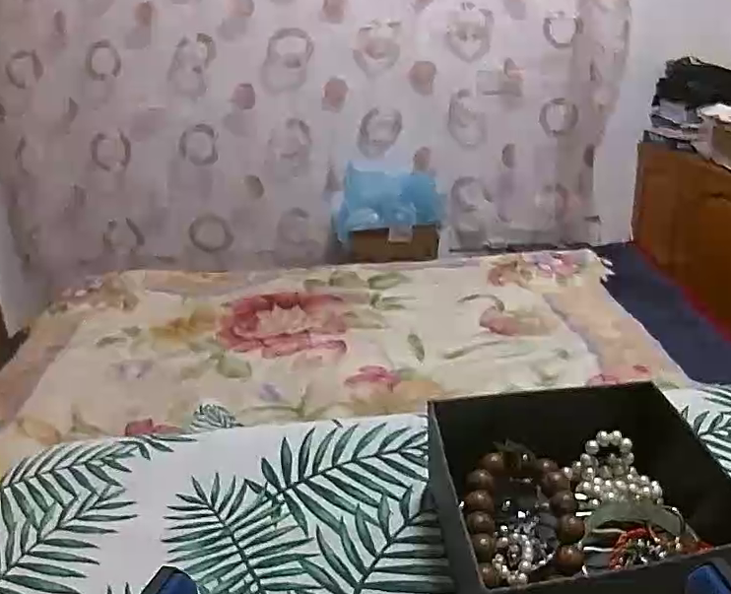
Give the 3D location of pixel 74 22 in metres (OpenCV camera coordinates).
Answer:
(-1.018, -0.979, 1.776)

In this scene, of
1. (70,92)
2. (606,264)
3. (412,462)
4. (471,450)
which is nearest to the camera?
(471,450)

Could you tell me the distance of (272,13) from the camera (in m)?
1.879

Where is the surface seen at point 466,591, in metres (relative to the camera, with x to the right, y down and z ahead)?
(0.039, 0.117, 0.220)

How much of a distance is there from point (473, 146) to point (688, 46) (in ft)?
3.176

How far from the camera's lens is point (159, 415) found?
0.913m

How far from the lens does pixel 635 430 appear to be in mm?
307

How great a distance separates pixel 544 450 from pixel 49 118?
6.968ft

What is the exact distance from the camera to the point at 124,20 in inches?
71.16

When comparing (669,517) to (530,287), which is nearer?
(669,517)

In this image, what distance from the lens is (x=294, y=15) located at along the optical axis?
1.892 meters

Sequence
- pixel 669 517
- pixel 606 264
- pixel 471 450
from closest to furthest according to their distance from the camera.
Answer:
1. pixel 669 517
2. pixel 471 450
3. pixel 606 264

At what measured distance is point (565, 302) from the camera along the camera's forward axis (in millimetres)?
1266

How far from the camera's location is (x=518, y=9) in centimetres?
192.8

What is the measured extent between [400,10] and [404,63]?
0.194 meters

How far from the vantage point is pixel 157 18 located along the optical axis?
182.6cm

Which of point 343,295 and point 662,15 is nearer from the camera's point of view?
point 343,295

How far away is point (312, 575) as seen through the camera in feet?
0.880

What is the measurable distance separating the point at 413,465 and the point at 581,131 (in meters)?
2.031

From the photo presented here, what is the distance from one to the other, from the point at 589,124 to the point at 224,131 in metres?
1.294

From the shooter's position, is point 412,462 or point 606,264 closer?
point 412,462

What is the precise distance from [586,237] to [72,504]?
216.5 centimetres

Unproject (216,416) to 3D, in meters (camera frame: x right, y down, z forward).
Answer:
(-0.204, 0.155, 0.794)
